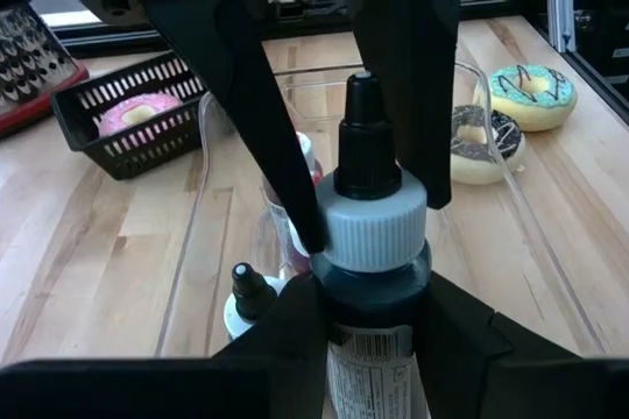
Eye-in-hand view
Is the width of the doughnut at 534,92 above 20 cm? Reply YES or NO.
NO
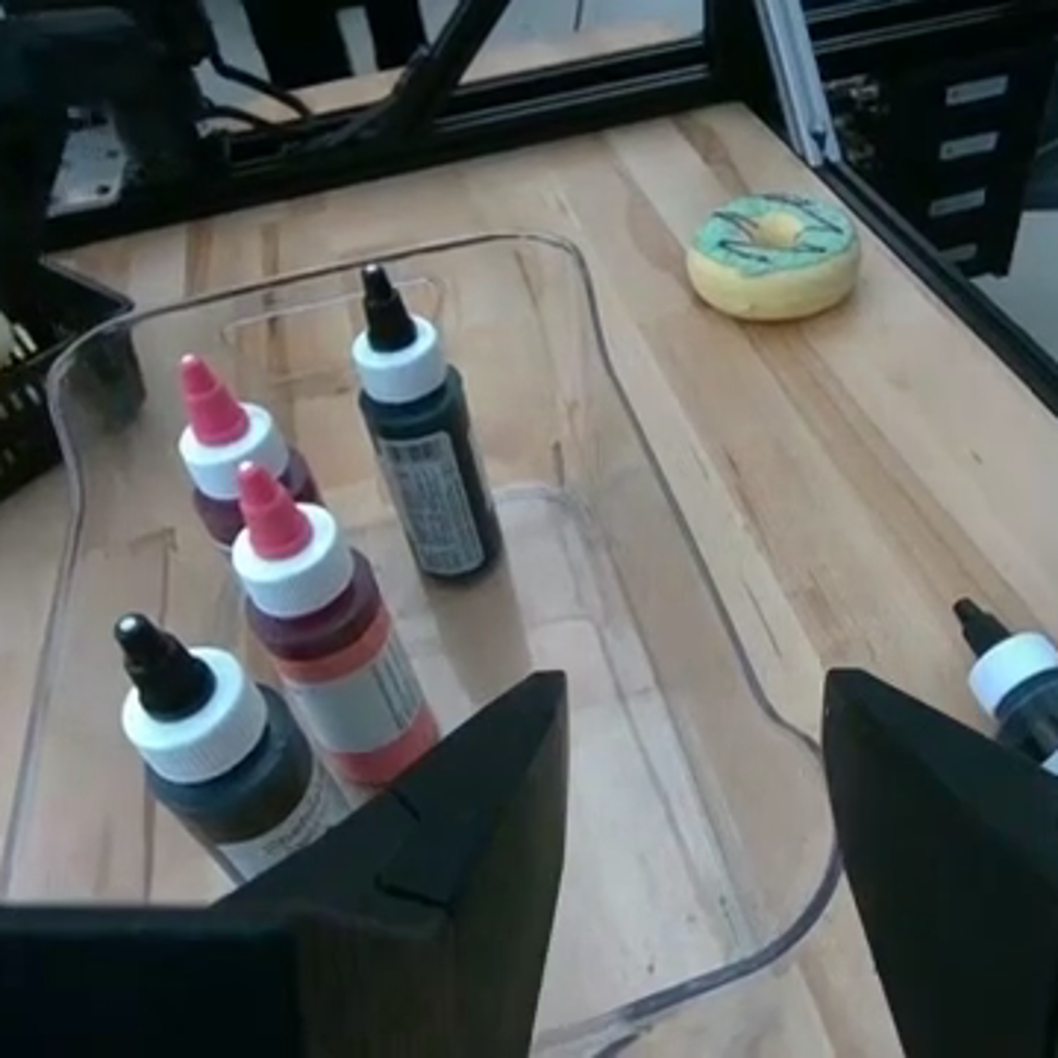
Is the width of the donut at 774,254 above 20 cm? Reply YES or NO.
NO
